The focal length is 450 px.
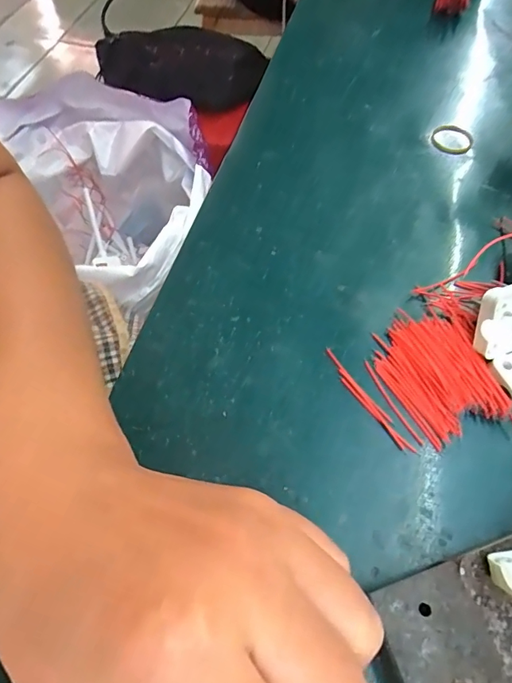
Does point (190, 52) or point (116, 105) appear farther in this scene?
point (190, 52)

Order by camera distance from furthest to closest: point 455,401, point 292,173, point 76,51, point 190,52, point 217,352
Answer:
point 76,51 > point 190,52 > point 292,173 > point 217,352 > point 455,401

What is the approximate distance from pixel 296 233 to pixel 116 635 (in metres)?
0.251

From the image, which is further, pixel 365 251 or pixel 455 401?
pixel 365 251

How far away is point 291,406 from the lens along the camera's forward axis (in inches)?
9.38

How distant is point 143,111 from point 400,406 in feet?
1.772

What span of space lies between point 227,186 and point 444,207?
15.4 cm

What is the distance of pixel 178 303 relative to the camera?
26.9 centimetres

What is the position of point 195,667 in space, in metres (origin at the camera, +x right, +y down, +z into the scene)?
(-0.013, 0.069, 0.095)

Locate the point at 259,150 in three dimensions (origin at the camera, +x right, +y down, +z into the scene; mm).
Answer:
(2, -145, 340)

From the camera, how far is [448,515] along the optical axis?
0.694 ft

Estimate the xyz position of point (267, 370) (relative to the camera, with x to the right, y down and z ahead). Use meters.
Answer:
(0.006, 0.016, 0.249)

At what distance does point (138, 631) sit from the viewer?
0.323 ft

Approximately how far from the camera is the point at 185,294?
0.895ft

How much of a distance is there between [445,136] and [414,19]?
131 mm

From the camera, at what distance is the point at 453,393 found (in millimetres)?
233

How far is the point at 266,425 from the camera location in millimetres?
233

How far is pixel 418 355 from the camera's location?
9.75 inches

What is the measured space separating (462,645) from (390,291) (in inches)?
7.07

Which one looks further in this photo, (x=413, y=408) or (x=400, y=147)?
(x=400, y=147)

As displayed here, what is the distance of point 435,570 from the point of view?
7.13 inches

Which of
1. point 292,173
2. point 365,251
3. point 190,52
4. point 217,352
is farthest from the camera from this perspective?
point 190,52

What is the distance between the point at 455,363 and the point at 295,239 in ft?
0.421
